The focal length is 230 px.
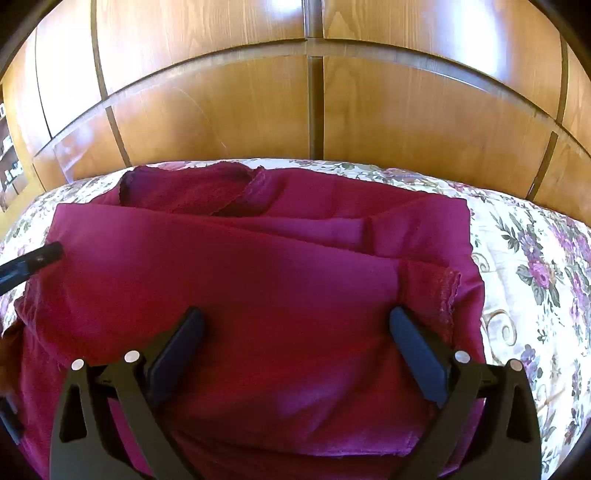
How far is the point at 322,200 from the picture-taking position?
0.148 m

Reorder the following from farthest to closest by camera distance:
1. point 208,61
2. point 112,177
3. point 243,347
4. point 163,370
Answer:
1. point 112,177
2. point 208,61
3. point 243,347
4. point 163,370

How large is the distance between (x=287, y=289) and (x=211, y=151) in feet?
1.007

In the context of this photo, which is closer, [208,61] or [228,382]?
[228,382]

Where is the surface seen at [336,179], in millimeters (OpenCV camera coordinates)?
(30, -49, 159)

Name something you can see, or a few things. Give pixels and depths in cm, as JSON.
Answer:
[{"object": "folded magenta fabric garment", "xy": [229, 281], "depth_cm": 10.3}, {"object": "red cloth", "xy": [259, 266], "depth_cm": 10.2}, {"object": "wooden panelled wall", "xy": [222, 111], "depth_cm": 26.9}]

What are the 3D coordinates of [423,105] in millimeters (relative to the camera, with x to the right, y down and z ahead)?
(158, -175, 206)

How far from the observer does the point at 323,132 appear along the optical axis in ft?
0.889

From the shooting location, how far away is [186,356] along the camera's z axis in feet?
0.265

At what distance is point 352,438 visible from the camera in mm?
64

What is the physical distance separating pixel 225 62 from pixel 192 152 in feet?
0.525

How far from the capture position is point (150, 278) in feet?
0.350

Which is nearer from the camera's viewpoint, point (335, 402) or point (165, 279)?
point (335, 402)

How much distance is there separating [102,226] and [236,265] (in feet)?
0.384

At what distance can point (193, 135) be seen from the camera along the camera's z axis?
30.4 cm

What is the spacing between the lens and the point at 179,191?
174 mm

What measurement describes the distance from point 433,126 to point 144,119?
0.452 m

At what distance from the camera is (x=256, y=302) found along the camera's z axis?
0.101 m
